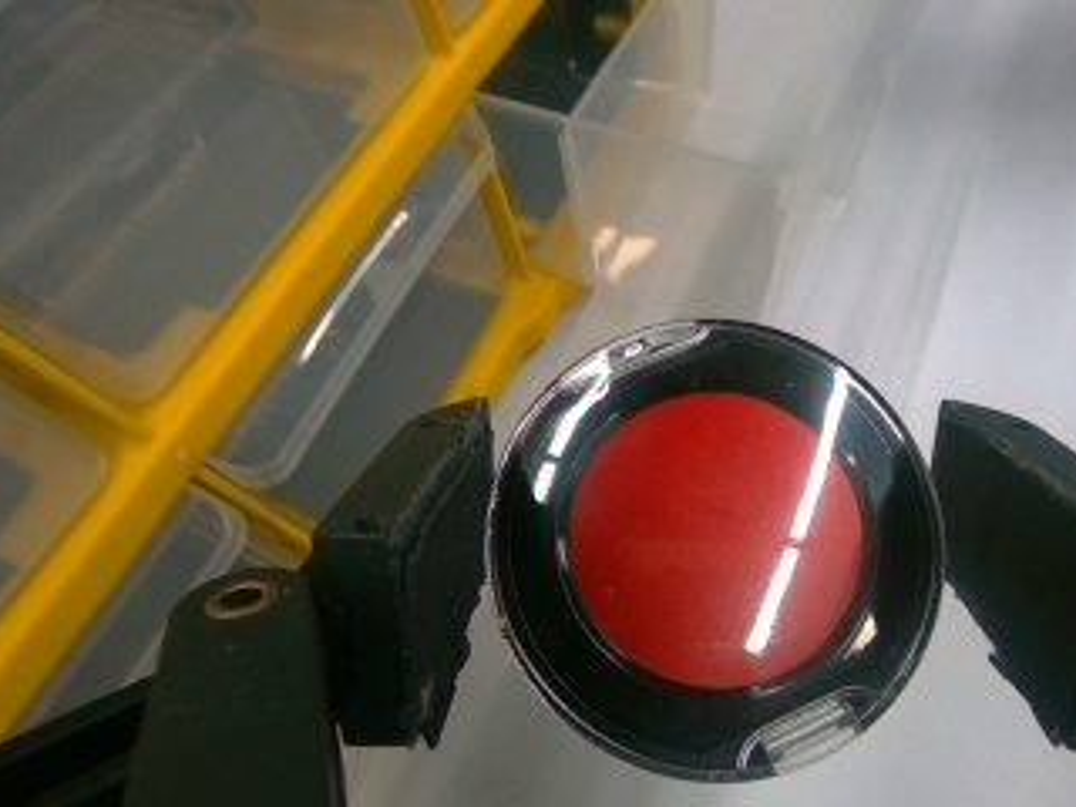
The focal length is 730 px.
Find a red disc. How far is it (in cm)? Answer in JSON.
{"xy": [714, 512], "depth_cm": 8.5}
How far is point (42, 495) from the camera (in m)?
0.13
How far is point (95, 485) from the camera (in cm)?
13.7
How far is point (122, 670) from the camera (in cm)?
14.5
